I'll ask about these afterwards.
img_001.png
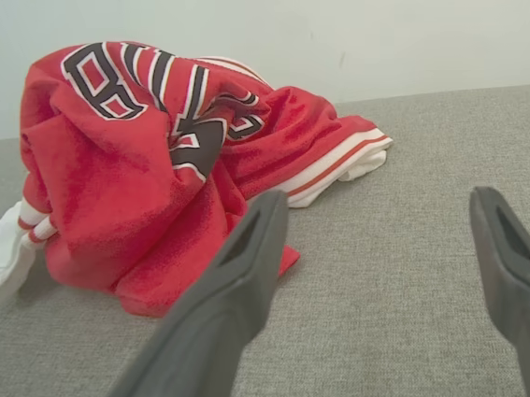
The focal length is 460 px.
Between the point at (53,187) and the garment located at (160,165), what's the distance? 4.6 centimetres
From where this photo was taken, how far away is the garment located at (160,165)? 22.4 centimetres
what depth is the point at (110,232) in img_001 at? 22.4 centimetres
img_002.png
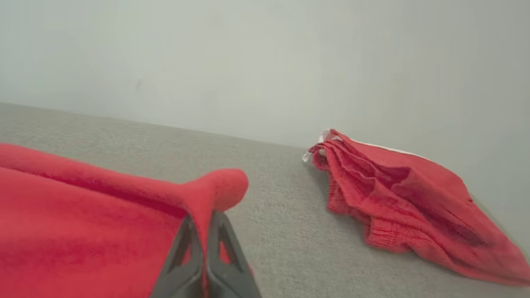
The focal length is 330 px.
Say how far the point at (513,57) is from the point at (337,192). 43.3 centimetres
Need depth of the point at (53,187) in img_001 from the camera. 22.9 centimetres
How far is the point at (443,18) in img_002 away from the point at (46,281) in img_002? 58.2 centimetres
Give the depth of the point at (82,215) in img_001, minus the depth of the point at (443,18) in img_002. -30.6 centimetres
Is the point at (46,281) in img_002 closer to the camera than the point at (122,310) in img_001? yes
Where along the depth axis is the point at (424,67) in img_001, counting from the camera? 56.2 centimetres
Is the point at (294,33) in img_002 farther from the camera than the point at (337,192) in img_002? yes
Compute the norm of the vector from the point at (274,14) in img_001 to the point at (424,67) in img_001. 20.3 centimetres
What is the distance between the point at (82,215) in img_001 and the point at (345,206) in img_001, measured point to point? 13.7 centimetres
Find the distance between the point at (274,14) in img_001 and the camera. 59.3 centimetres
